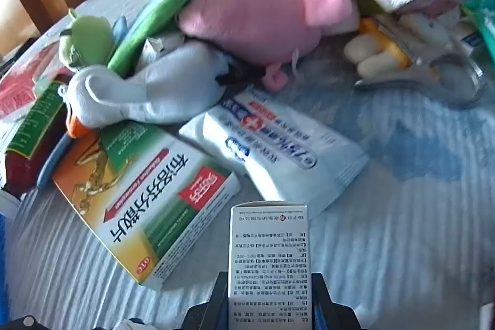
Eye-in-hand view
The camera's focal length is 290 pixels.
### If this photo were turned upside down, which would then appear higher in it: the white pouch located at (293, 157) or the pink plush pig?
The white pouch.

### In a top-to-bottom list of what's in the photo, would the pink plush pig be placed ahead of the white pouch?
Yes.

